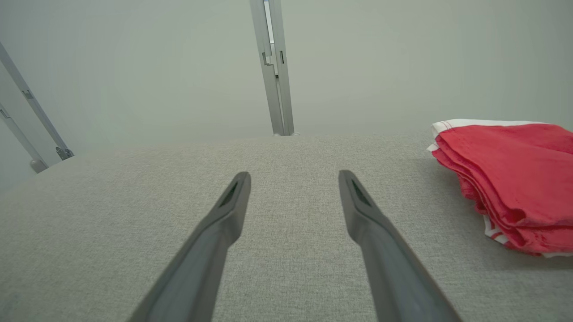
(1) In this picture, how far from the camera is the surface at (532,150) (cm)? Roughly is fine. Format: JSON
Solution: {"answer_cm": 21}
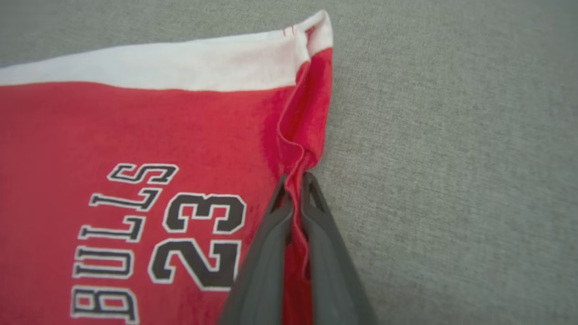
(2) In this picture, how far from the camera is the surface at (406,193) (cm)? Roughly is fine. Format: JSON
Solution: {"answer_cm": 10}
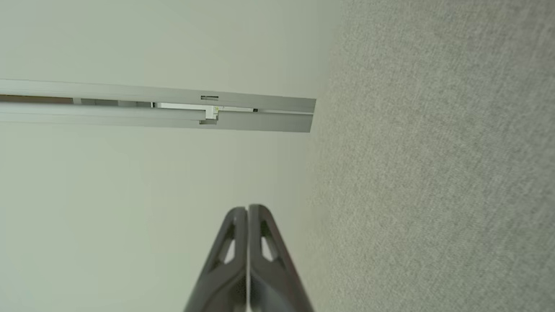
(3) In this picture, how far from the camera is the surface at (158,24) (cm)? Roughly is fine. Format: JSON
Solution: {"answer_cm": 64}
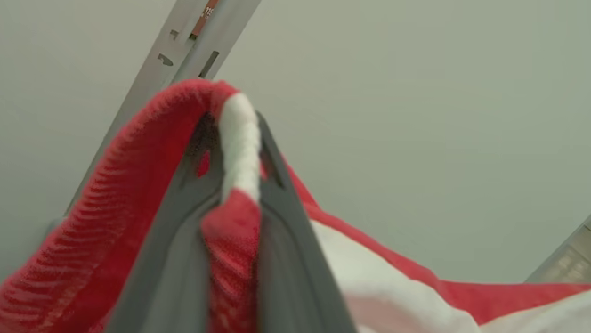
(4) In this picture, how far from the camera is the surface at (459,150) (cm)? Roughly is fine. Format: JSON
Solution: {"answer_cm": 71}
